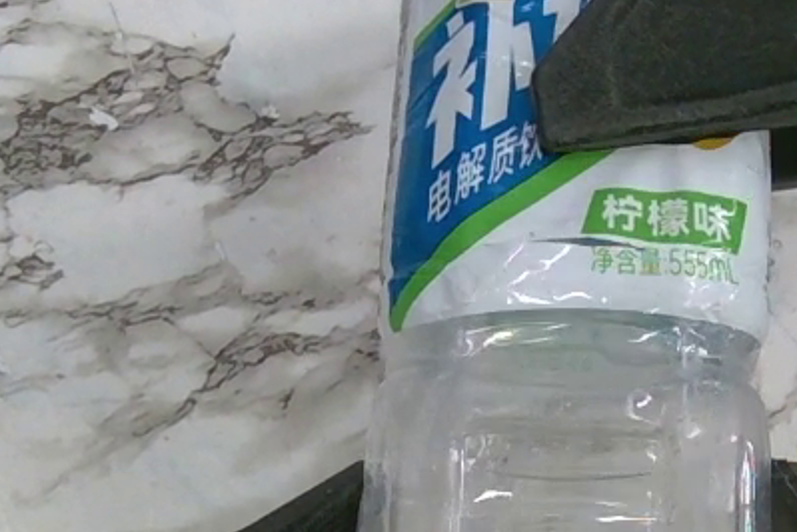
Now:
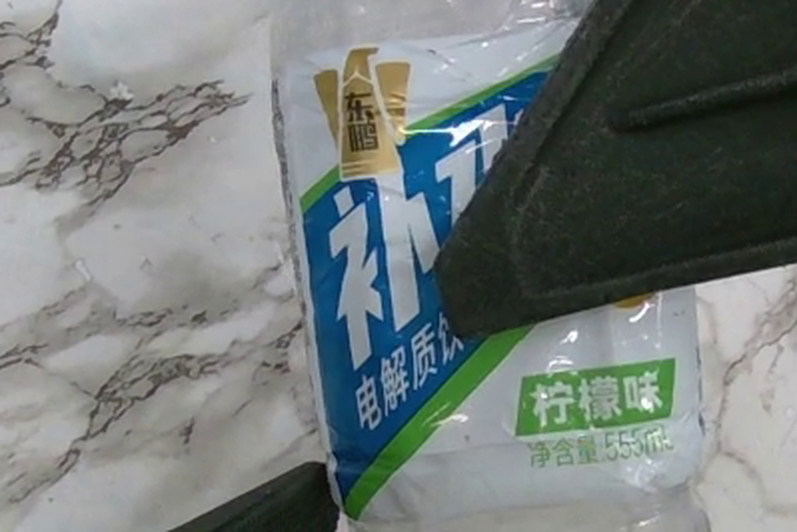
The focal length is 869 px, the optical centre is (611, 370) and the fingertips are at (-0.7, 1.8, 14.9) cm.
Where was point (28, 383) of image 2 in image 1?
[163, 337]
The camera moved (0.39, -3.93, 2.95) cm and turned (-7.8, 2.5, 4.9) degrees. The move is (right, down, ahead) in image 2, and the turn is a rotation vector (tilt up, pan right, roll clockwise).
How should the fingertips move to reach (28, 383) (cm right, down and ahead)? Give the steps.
Match in image 1: (163, 337)
Lens distortion: small
Corrected for the turn = (163, 337) rotated by (7.8, -2.5, -4.9) degrees = (102, 257)
Parallax in y = 257 - 383 = -126 px
Pixels from centre = 257 - 370 = -113 px
Depth = (focal length * move down - pixels from centre * move ahead) / parallax = (869 * (-3.93) - (-113) * 2.95) / (-126) = (-3415.17 - (-333.35)) / (-126) = -3081.82 / (-126) = 24.5 cm
Right of the camera ~ -16.6 cm
Down from the camera ~ 0.3 cm
Offset = (right, down, depth) - fingertips = (-16.6, 0.3, 24.5) - (-0.7, 1.8, 14.9) = (-15.9, -1.5, 9.6) cm
Would closing now pinch that exact spot? no
